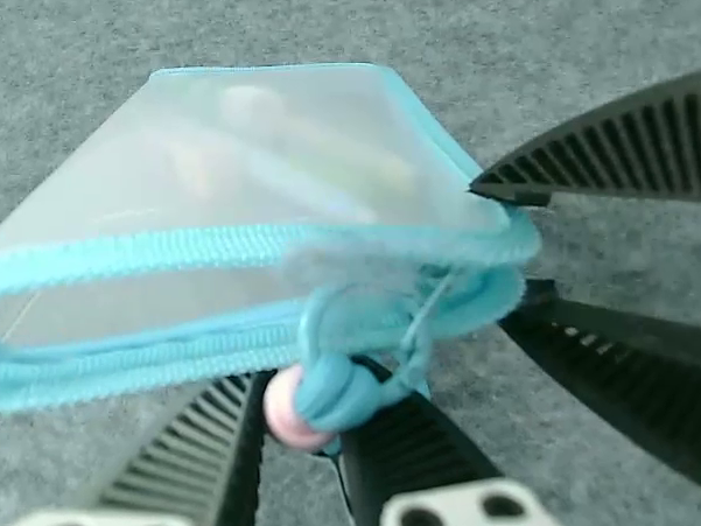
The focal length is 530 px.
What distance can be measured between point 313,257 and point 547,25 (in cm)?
25.5

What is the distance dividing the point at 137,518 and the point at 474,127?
233 millimetres

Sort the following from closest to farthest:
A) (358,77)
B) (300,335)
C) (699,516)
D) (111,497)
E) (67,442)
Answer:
(111,497) < (300,335) < (699,516) < (67,442) < (358,77)

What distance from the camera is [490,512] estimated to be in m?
0.08

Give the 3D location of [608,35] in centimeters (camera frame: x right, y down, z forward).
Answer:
(13.9, -12.3, 28.7)

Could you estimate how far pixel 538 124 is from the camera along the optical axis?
0.856ft

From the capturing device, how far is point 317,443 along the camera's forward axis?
102mm

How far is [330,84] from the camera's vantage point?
0.886 feet

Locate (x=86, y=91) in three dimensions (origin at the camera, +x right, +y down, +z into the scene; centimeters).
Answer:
(-14.4, -9.4, 28.7)

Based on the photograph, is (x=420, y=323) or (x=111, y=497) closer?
(x=111, y=497)

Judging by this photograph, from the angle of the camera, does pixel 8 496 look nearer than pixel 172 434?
No

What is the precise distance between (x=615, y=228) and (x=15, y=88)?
0.32 metres

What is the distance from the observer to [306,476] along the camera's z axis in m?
0.19

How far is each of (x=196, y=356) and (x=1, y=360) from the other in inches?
1.53

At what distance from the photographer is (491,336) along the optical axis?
0.684ft

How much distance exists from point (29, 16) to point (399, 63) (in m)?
0.23

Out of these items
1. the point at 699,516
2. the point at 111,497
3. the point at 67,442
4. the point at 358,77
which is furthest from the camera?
the point at 358,77

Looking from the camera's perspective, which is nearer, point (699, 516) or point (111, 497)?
point (111, 497)

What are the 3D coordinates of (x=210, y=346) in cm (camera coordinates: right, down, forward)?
(-2.9, 1.8, 11.0)

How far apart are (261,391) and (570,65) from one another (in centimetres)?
25.4

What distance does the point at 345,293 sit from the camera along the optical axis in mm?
112

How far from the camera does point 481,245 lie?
0.410 feet

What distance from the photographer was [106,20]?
0.31 m
